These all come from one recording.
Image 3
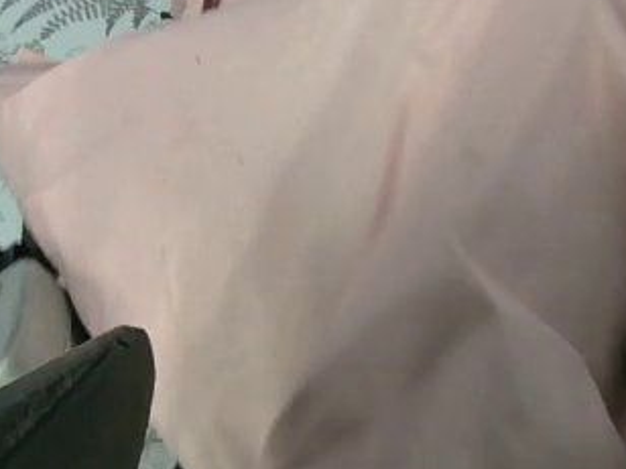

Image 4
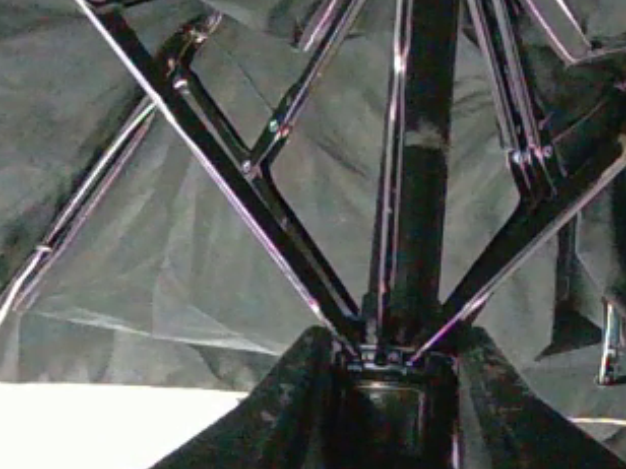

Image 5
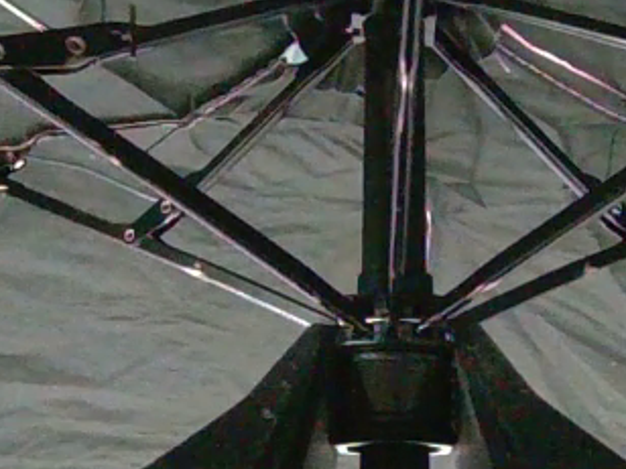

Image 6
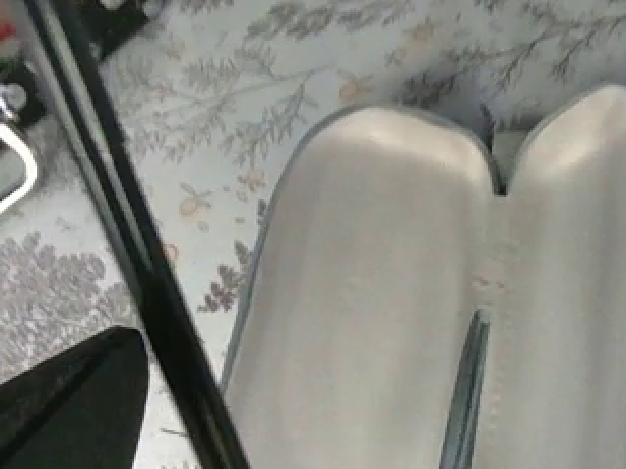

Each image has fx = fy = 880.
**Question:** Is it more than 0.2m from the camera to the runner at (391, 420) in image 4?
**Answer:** No.

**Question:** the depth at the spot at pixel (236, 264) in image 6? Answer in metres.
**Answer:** 0.376m.

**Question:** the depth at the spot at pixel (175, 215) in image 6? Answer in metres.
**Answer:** 0.402m.

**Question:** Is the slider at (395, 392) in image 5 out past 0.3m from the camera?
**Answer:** No.

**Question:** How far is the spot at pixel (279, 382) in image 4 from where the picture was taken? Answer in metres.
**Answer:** 0.115m.

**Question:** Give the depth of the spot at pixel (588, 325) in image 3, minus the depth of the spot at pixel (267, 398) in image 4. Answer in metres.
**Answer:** 0.027m.

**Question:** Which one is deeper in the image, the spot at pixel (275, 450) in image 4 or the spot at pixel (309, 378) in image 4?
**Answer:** The spot at pixel (309, 378) in image 4.

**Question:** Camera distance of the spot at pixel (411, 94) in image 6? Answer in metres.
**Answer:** 0.377m.

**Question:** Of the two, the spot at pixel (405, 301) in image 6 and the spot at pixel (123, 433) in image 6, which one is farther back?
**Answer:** The spot at pixel (405, 301) in image 6.

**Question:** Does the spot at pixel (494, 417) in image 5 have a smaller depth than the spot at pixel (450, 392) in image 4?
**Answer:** Yes.

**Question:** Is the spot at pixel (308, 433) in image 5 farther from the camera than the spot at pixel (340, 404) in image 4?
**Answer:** No.

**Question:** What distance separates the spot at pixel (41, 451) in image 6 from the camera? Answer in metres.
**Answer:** 0.111m.

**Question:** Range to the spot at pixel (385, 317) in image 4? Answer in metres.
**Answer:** 0.123m.

